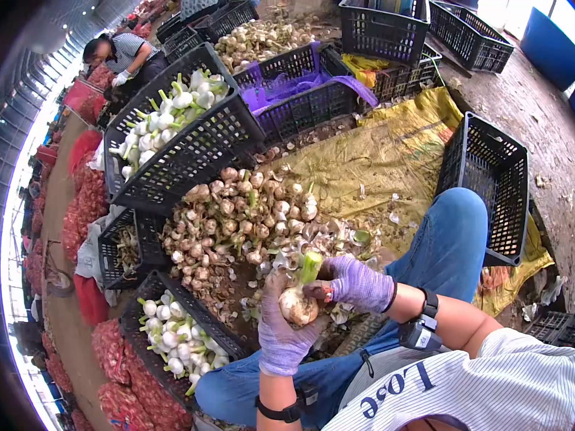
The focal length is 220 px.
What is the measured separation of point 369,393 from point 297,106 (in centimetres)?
79.5

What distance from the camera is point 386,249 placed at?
66.1cm

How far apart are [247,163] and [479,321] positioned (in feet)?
2.778

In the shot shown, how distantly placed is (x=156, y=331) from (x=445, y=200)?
3.125ft

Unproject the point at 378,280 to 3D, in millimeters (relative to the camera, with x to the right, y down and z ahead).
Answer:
(118, 86, 263)

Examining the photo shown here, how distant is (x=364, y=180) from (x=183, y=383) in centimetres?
101.6

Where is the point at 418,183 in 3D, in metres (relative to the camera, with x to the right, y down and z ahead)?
(0.479, -0.124, 0.706)

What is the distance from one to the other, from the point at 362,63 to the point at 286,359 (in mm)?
921

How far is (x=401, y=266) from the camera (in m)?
0.496

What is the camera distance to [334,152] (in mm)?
805

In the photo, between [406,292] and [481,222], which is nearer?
[406,292]

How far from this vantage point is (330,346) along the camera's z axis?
586 mm

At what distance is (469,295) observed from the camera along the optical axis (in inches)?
12.38

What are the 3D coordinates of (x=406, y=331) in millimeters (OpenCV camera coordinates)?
(147, 147, 220)

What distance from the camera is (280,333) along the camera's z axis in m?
0.267

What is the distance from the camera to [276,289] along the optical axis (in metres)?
0.288

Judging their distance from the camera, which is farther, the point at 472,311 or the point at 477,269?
the point at 477,269

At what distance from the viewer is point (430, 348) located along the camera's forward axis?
0.208 meters

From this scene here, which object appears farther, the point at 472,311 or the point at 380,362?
the point at 380,362

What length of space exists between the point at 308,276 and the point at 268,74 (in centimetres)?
85.9

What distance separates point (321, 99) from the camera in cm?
70.9
